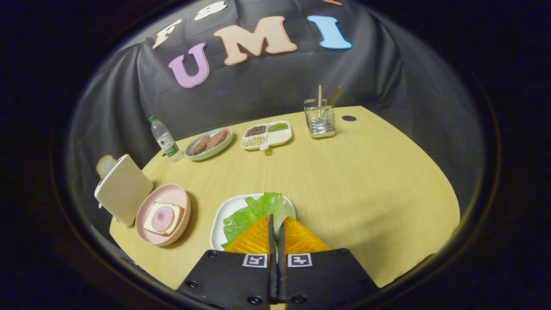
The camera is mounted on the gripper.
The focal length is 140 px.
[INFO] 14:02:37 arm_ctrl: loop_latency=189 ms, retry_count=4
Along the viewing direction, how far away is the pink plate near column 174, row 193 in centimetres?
28.7 cm
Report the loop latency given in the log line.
189 ms
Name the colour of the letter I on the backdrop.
The letter I is light blue.
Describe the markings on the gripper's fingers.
Each finger has a black-and-white square marker on it.
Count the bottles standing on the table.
There is one bottle on the table.
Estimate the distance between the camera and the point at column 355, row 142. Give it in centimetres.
34.1 cm
